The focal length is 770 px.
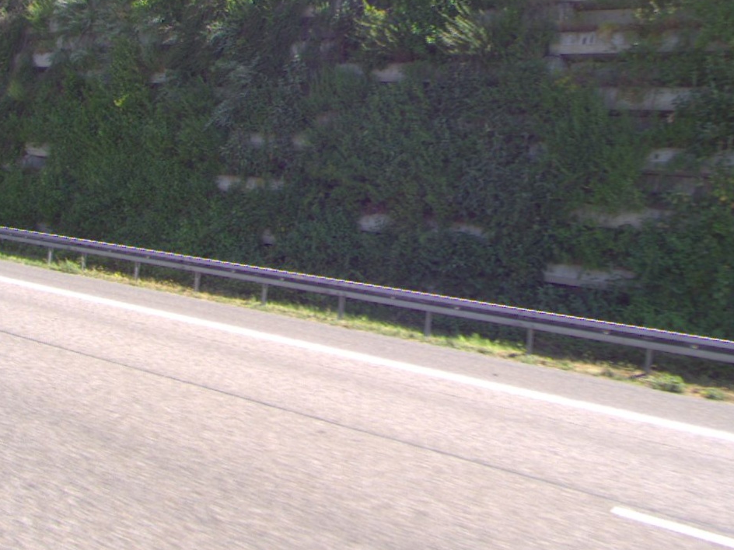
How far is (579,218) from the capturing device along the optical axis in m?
16.0

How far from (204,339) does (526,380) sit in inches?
176

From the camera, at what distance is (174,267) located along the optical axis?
17.5 m

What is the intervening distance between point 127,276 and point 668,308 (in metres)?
13.3

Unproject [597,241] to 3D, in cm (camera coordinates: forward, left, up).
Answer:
(1565, -471, 66)

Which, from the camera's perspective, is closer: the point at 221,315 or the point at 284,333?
the point at 284,333

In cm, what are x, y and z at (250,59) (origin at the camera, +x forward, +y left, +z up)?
(2151, 328, 587)

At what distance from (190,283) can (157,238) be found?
290 cm

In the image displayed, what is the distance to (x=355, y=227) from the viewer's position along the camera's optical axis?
1881 cm

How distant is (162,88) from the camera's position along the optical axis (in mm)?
23220

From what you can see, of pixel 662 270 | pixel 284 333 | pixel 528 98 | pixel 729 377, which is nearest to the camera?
pixel 284 333

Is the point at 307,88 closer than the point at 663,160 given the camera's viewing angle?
No

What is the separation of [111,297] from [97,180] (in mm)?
9957

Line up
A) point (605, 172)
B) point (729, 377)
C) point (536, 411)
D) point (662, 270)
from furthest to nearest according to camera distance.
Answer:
point (605, 172) → point (662, 270) → point (729, 377) → point (536, 411)

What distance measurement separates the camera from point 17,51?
27.8 meters

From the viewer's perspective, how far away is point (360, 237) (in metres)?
18.4

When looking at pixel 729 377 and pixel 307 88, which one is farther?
pixel 307 88

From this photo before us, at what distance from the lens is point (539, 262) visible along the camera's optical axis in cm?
1609

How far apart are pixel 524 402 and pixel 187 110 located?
15.9 m

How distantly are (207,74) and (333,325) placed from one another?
1088cm

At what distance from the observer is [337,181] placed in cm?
1945

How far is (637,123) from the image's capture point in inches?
624

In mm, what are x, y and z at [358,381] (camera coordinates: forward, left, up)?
(8687, 93, -1158)
